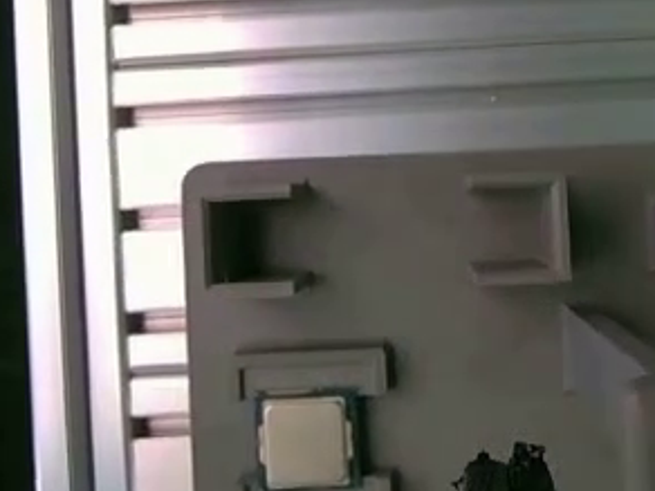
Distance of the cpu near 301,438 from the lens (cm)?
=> 33.5 centimeters
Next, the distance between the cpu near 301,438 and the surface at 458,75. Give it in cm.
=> 14.8 centimeters
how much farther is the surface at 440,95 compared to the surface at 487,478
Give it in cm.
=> 18.4 centimeters
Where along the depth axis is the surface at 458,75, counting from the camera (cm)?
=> 34.0 centimeters
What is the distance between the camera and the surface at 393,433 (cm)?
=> 34.6 centimeters
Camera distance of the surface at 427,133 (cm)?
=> 34.1 centimeters
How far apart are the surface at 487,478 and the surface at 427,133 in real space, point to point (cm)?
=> 20.2 centimeters
